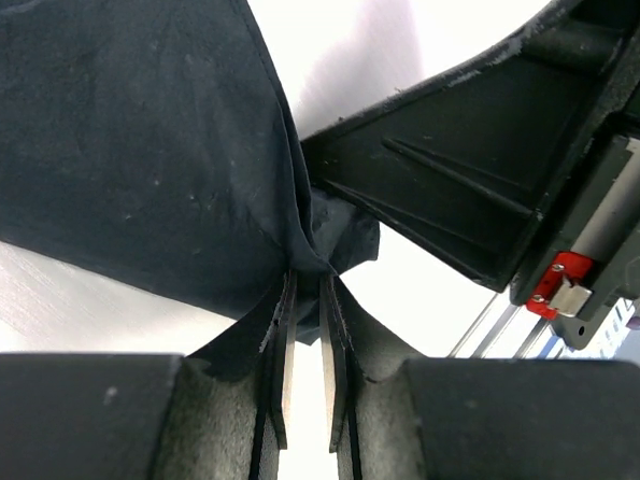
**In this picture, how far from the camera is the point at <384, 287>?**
18.9 centimeters

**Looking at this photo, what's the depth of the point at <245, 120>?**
14.4 centimeters

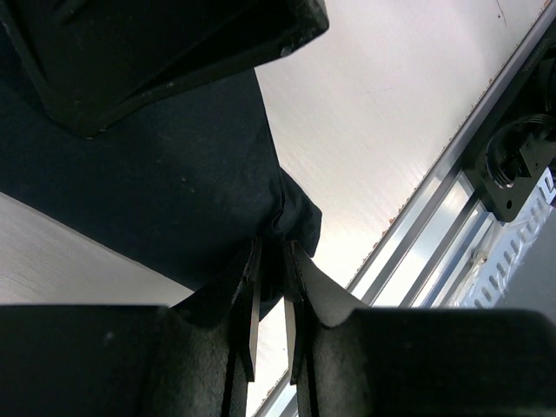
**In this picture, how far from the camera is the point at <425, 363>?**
3.1 centimeters

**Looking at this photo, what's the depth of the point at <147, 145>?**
13.1 centimeters

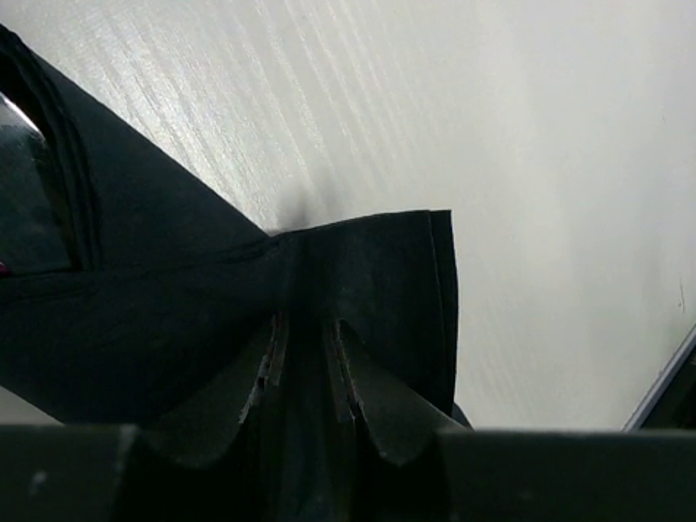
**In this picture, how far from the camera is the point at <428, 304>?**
14.4 centimeters

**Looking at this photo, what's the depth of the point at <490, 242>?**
21.4 centimeters

